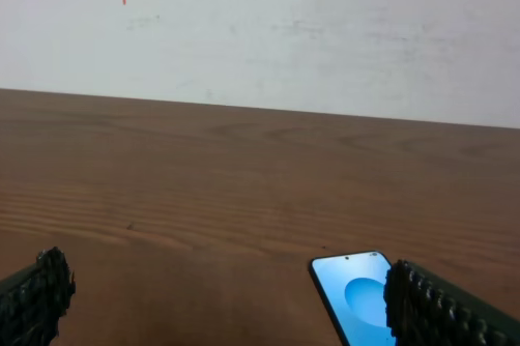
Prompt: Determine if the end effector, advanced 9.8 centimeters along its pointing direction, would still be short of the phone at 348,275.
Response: Yes.

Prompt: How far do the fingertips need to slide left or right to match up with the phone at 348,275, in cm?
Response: right: 10.7

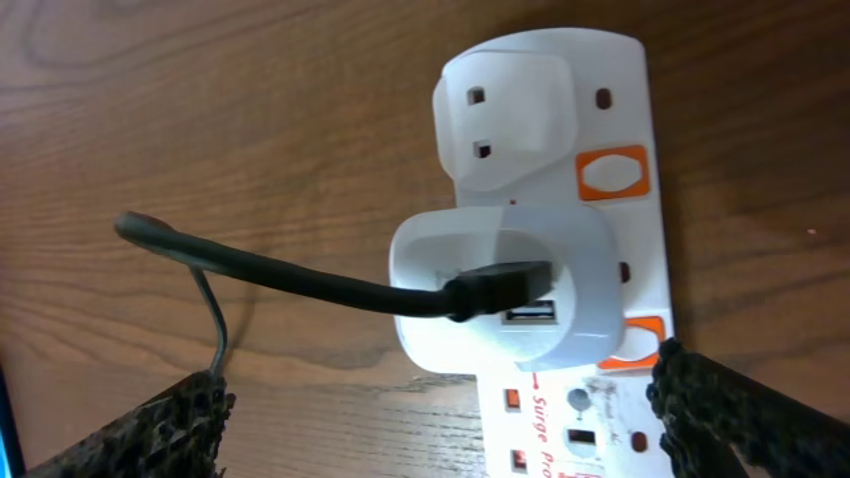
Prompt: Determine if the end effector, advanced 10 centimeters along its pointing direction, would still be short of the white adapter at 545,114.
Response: No.

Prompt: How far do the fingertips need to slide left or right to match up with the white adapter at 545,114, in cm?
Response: right: 4.0

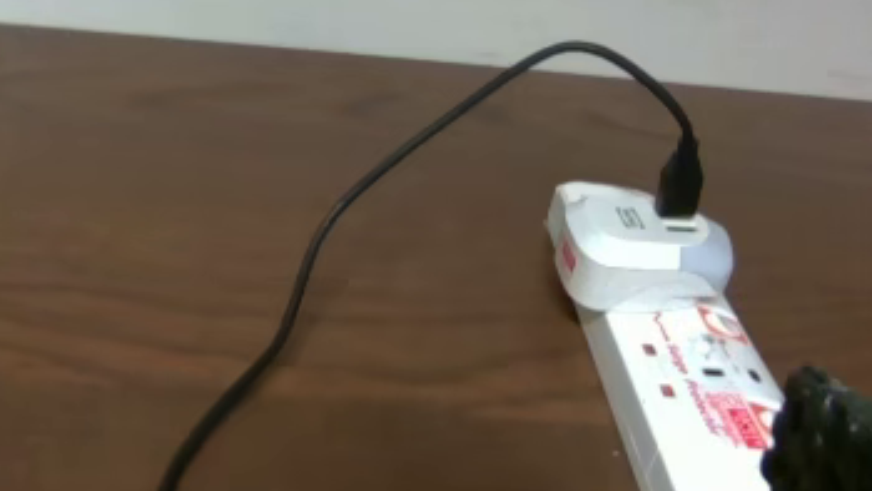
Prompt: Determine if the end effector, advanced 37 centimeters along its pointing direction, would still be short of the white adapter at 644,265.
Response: No.

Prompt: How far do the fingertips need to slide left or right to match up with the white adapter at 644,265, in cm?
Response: right: 12.3

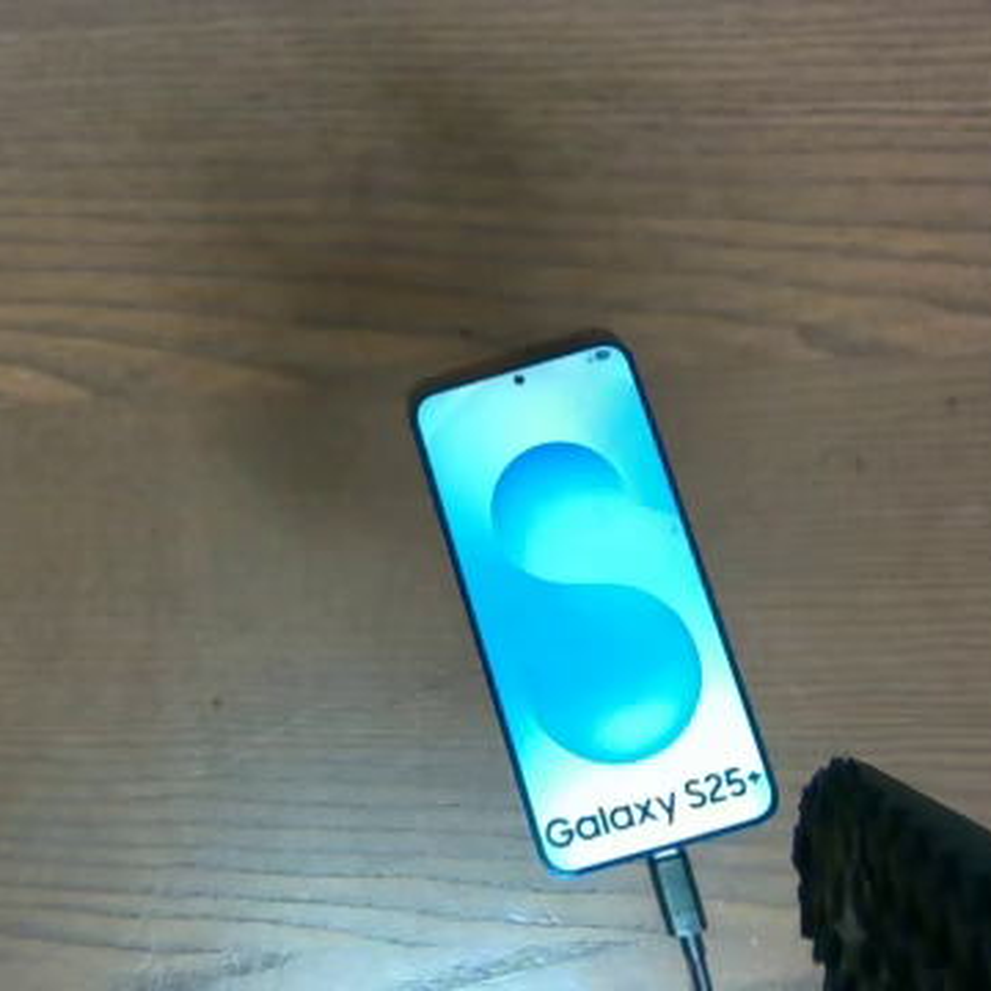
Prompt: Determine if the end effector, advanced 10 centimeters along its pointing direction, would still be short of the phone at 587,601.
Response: Yes.

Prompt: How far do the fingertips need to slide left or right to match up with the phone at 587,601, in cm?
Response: right: 6.6

